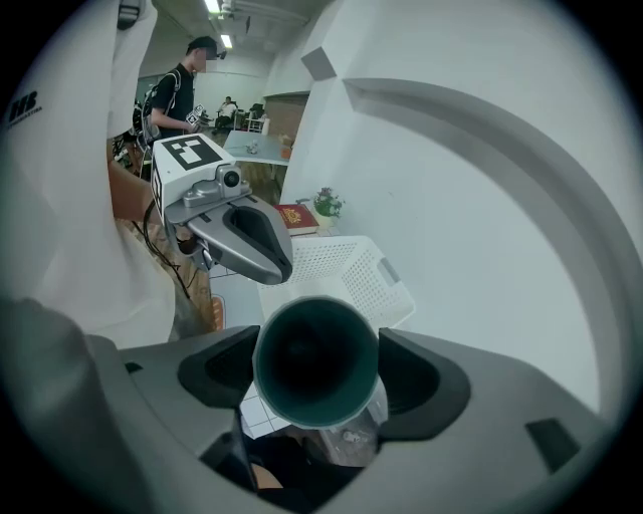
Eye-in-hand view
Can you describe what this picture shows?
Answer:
A fisheye view from a gripper holding a dark green cup-like object over a white basket, with another handheld gripper, a red book, a potted plant and people in a room behind.
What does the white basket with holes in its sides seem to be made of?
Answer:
Plastic
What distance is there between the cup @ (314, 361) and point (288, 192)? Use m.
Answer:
1.381
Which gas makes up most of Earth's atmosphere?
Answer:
Nitrogen makes up most of Earth's atmosphere.
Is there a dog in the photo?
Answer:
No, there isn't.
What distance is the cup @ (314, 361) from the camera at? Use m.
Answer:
0.108
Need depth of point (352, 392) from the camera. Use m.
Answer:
0.077
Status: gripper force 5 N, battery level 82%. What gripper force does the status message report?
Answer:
5 N
